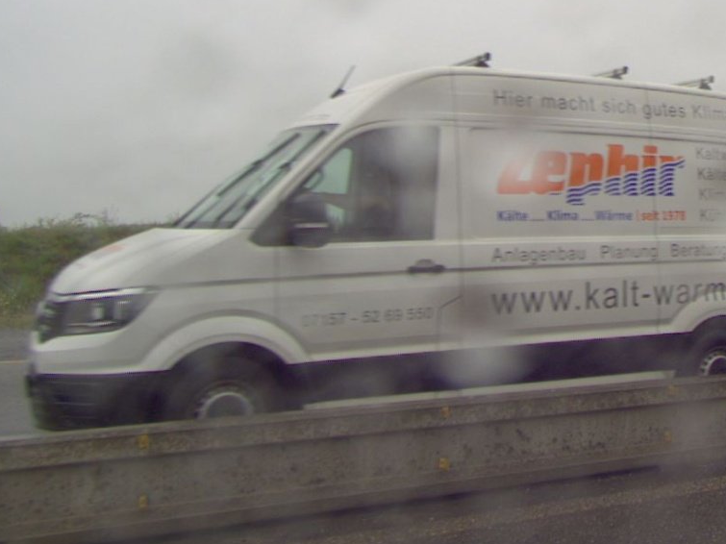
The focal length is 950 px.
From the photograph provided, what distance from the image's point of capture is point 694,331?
6717mm

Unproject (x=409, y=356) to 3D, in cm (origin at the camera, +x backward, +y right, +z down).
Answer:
(-602, 30, 50)

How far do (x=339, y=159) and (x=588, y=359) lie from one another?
2.11 metres

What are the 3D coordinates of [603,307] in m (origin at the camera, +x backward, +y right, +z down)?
(-6.56, 1.70, 0.25)

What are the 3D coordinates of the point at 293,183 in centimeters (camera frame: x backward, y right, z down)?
(-610, -41, -54)

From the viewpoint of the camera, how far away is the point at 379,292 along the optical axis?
19.8 ft

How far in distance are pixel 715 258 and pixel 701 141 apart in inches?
33.9

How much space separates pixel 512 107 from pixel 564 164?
536 millimetres

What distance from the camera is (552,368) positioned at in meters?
6.50

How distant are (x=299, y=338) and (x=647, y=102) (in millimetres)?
2999

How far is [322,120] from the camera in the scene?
6.14 meters

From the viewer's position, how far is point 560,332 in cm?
644

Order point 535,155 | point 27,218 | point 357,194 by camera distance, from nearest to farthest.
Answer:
point 357,194
point 535,155
point 27,218

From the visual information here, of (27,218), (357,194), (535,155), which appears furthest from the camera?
(27,218)

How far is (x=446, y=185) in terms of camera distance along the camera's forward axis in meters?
6.15

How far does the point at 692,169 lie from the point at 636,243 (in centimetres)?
77

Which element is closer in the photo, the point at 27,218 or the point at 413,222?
the point at 413,222

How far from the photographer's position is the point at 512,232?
621 cm

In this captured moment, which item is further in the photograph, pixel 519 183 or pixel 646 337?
pixel 646 337

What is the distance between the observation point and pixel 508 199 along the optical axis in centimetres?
636

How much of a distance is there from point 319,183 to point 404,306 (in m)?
0.91

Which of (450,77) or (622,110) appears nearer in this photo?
(450,77)

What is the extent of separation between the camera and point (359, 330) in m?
6.03
